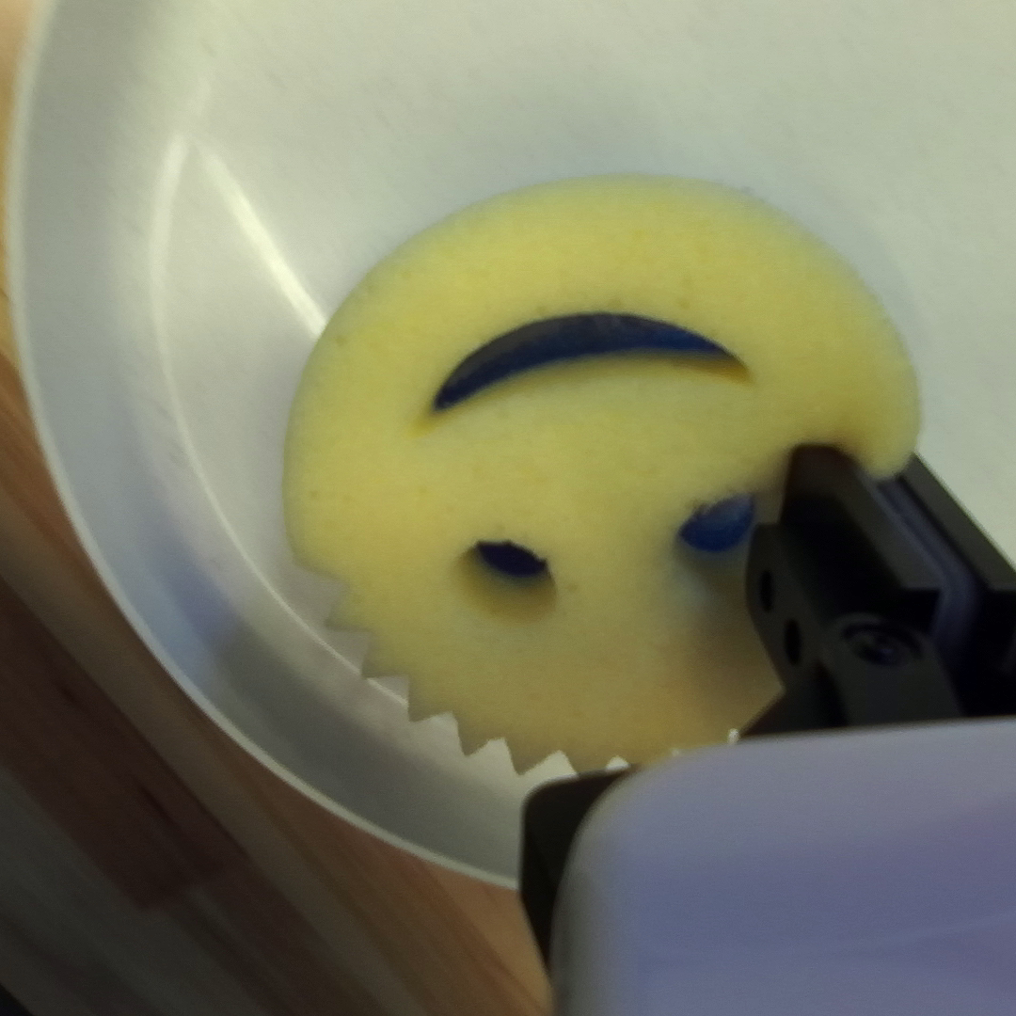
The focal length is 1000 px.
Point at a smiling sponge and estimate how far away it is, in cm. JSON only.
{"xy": [509, 452], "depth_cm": 15.5}
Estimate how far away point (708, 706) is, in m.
0.171
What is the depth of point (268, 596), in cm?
21.0
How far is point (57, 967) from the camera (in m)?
0.259
